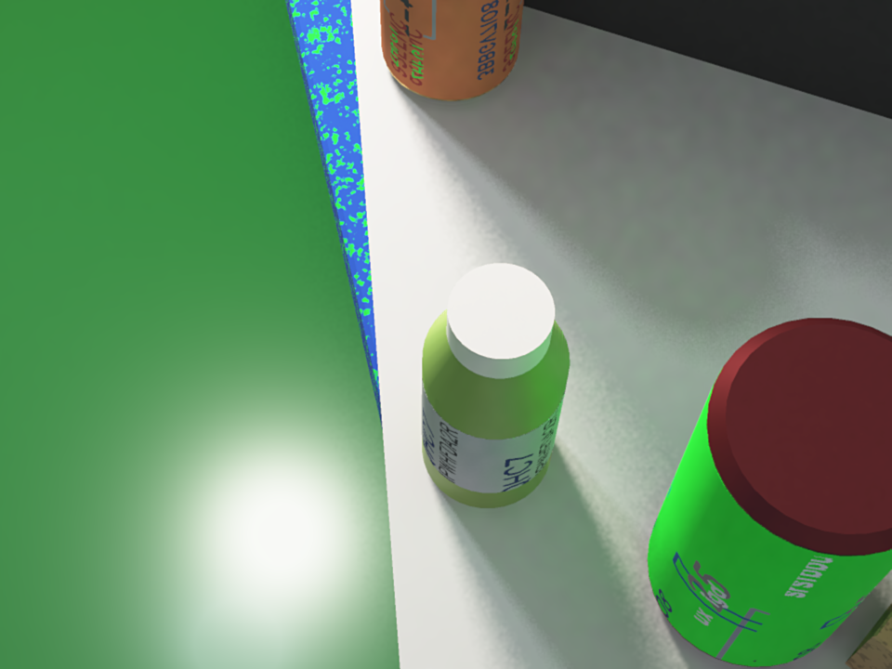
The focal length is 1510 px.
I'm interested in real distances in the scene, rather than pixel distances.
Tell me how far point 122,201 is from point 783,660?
3.719 feet

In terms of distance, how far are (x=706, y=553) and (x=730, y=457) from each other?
0.156 feet

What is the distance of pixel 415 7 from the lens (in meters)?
0.524

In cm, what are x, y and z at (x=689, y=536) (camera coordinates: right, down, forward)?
(6.9, 5.7, 42.5)

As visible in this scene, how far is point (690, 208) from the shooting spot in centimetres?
55.4

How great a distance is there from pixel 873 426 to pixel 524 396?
3.91 inches

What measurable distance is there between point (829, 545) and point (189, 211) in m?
1.183

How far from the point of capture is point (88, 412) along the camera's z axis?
1393 millimetres

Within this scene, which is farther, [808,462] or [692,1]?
[692,1]

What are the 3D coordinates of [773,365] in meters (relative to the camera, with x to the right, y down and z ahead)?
(0.085, 0.008, 0.391)

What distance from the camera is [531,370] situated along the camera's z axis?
42.8 cm

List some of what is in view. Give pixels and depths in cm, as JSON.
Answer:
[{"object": "can", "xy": [780, 495], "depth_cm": 37.5}]

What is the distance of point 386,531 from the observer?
1346 millimetres

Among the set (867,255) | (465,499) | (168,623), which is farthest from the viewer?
(168,623)

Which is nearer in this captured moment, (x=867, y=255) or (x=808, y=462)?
(x=808, y=462)

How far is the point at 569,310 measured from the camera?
53.4 centimetres

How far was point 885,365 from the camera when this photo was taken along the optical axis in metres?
0.391

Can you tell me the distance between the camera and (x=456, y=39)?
0.534 metres
